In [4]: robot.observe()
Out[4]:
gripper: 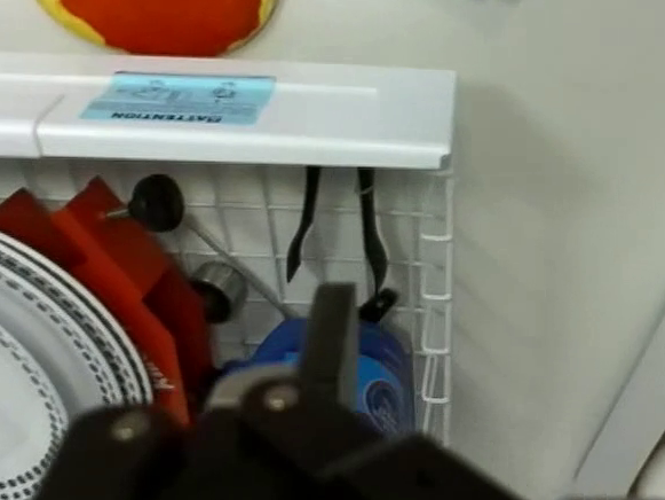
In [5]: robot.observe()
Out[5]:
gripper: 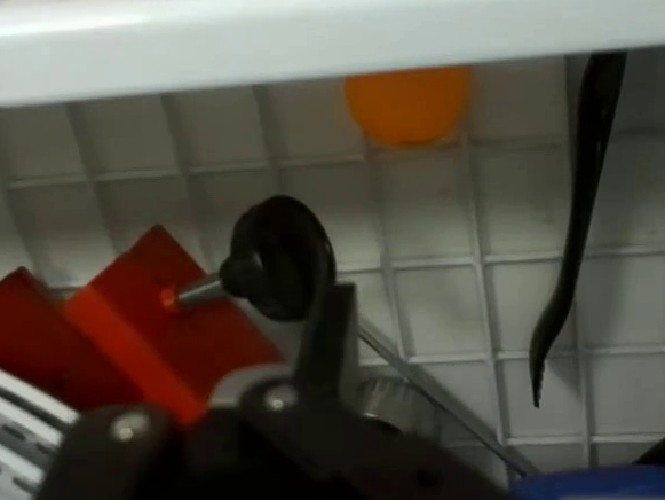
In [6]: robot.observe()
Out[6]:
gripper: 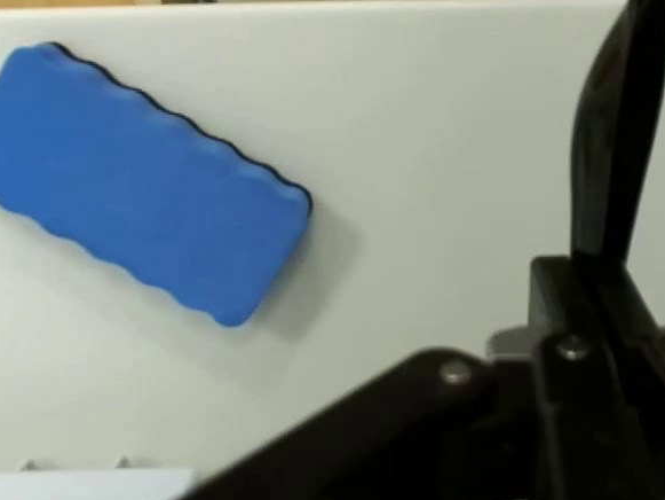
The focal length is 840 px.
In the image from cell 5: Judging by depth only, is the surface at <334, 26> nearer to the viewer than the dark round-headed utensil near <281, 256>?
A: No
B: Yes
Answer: B: Yes
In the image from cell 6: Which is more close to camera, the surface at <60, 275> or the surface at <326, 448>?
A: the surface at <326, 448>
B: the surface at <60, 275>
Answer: A: the surface at <326, 448>
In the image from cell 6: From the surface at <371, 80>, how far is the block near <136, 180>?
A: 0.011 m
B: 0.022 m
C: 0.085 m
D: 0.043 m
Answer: C: 0.085 m
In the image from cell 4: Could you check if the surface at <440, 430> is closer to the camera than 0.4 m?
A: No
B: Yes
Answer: A: No
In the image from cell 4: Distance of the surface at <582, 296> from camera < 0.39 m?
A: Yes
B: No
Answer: B: No
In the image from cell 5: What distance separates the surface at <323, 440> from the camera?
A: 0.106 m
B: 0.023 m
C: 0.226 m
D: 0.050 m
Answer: A: 0.106 m
